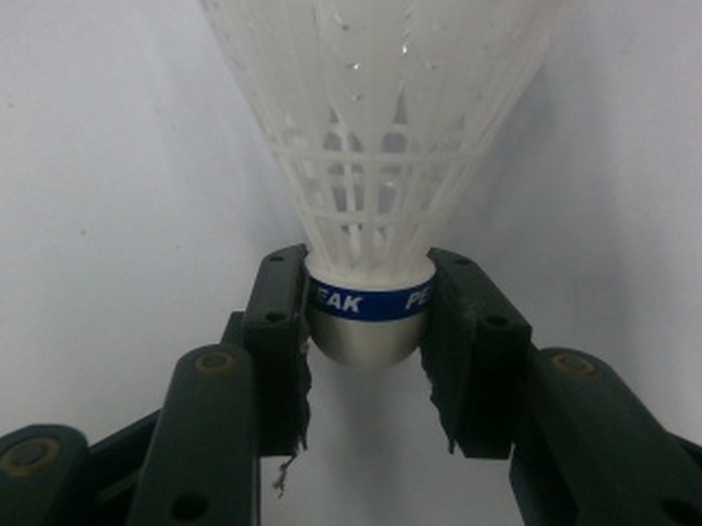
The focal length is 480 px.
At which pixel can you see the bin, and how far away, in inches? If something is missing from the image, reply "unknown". unknown
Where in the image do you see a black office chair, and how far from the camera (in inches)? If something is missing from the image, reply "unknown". unknown
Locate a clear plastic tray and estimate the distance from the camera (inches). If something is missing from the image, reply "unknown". unknown
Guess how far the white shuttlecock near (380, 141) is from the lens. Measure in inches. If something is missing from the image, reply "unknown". around 2.4 inches
